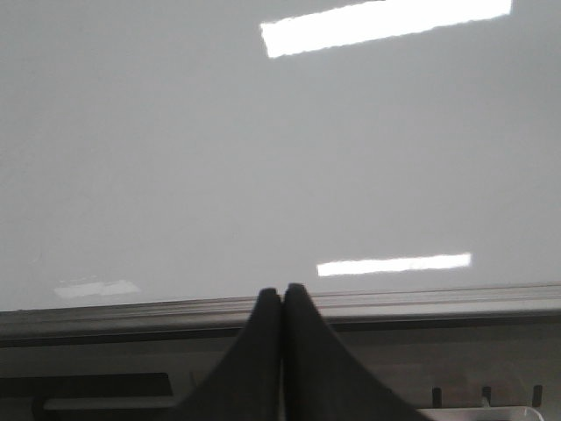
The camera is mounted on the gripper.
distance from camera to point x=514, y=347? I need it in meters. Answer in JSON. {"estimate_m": 0.32}
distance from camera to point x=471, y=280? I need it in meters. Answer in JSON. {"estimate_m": 0.29}
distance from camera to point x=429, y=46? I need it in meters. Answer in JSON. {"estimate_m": 0.33}
